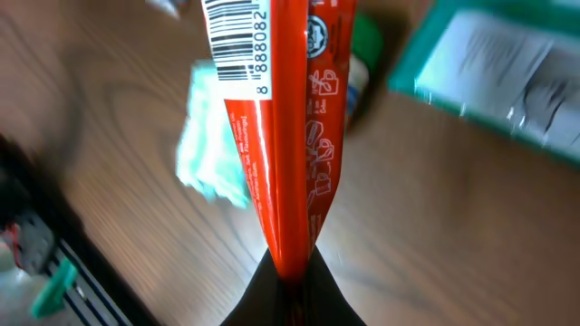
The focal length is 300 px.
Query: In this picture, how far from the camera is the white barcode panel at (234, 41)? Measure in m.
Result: 0.063 m
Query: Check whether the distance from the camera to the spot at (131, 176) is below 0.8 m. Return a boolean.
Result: true
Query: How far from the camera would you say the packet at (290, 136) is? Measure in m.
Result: 0.064 m
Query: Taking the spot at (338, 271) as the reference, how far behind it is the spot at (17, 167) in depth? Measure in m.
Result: 0.160 m
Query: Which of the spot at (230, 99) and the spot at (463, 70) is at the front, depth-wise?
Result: the spot at (230, 99)
